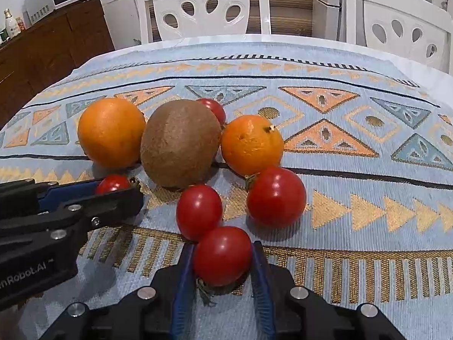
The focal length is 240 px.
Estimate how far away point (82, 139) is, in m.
0.148
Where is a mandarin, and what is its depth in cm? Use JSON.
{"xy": [251, 143], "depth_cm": 13.3}
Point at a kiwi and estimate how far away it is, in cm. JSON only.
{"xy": [181, 136], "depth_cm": 13.2}
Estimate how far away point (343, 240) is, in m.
0.122
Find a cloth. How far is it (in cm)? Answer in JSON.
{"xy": [396, 229], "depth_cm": 11.8}
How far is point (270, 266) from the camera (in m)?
0.098
